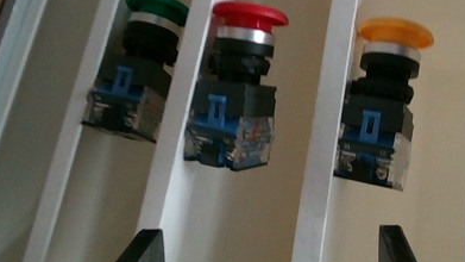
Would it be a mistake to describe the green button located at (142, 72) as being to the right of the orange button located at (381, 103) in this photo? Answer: yes
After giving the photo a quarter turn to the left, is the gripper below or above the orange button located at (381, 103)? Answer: below
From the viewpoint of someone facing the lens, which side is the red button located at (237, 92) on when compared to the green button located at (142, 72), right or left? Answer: left
